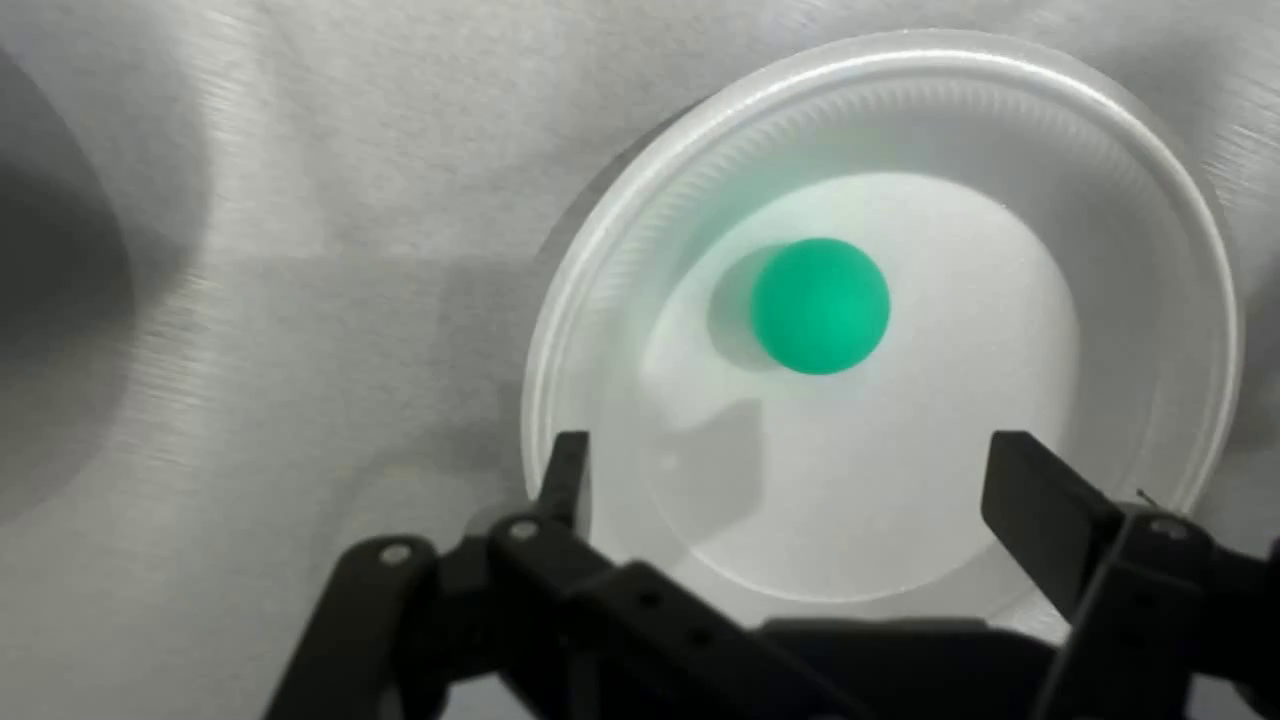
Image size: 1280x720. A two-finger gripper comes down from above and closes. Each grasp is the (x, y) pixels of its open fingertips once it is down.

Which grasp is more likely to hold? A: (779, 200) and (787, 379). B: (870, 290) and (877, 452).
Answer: A

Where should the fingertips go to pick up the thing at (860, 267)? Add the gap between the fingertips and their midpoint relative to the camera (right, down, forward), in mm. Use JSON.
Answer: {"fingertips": [[737, 368], [866, 210]], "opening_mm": 61, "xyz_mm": [48, -22, 226]}

